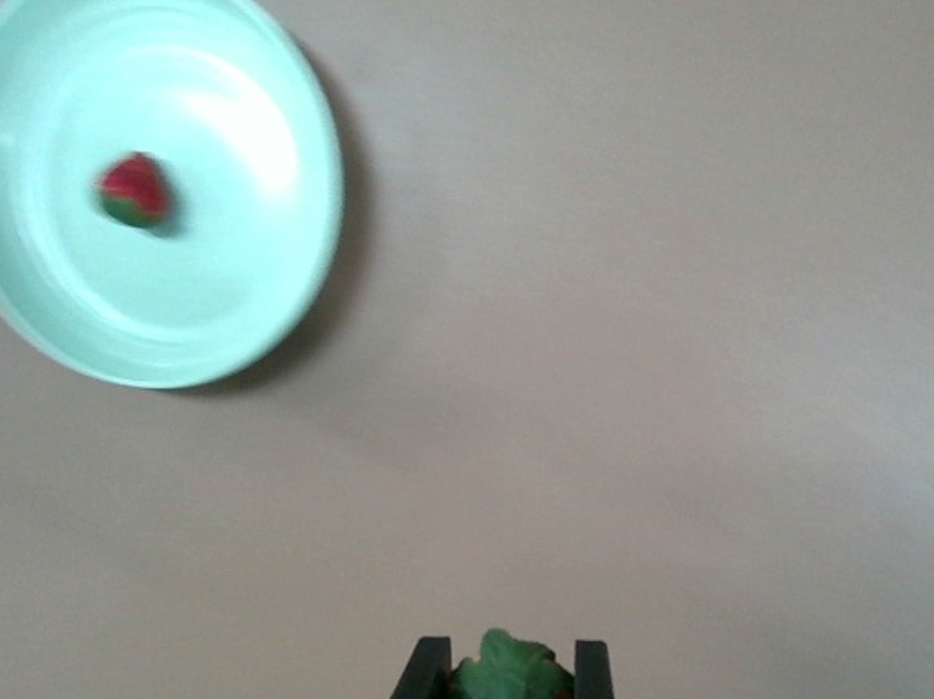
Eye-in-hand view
i wonder if the small red strawberry at (134, 190) is wider than 5 cm
Return JSON.
Answer: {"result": false}
